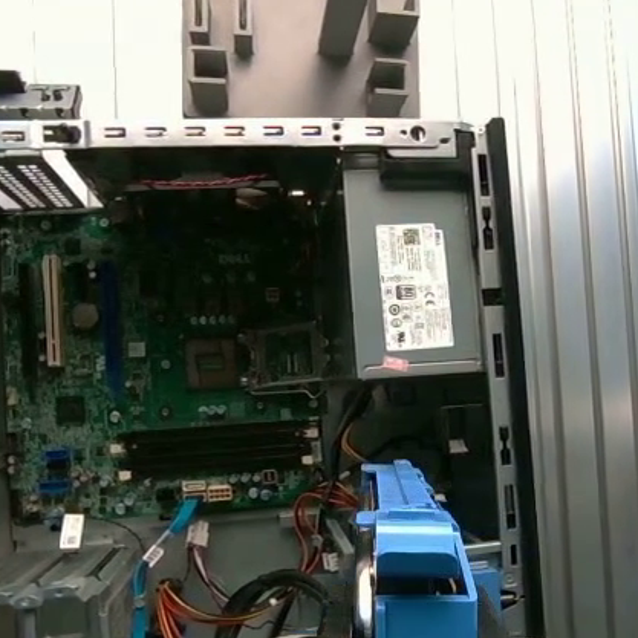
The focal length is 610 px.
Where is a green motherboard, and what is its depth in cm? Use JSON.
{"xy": [161, 337], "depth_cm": 48.3}
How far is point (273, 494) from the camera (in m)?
0.491
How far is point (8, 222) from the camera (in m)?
0.469
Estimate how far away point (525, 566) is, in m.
0.365
